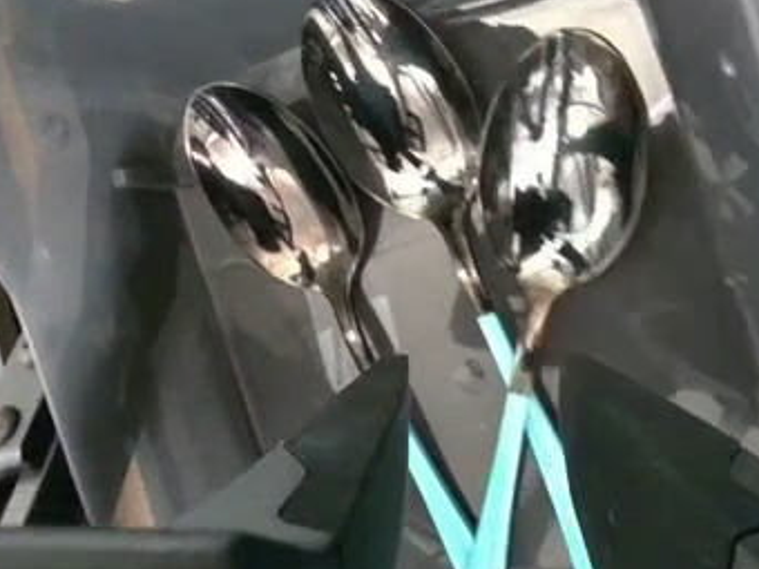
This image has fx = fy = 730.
The silver spoon @ column 391, row 94 is the goal: which vertical direction on screen gets the glossy oval-bowled spoon @ column 282, row 201 there? -> up
Are the fingers to the left of the silver spoon @ column 391, row 94? Yes or no? -> No.
To line up sideways with the glossy oval-bowled spoon @ column 282, row 201, should the gripper move to the left or to the right? -> left
Will moving the gripper forward by 0.1 m overshoot the glossy oval-bowled spoon @ column 282, row 201 at the fingertips? Yes or no? -> Yes.
